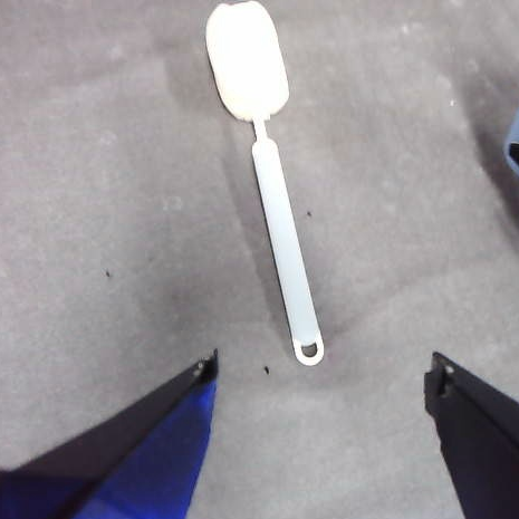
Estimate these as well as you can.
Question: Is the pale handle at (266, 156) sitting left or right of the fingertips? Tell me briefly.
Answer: Left, that's it.

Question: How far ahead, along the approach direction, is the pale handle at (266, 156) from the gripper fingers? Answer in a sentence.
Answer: The pale handle at (266, 156) is 25.6 centimetres ahead.

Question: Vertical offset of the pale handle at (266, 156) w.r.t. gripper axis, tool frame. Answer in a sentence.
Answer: The pale handle at (266, 156) is 1.9 centimetres up.

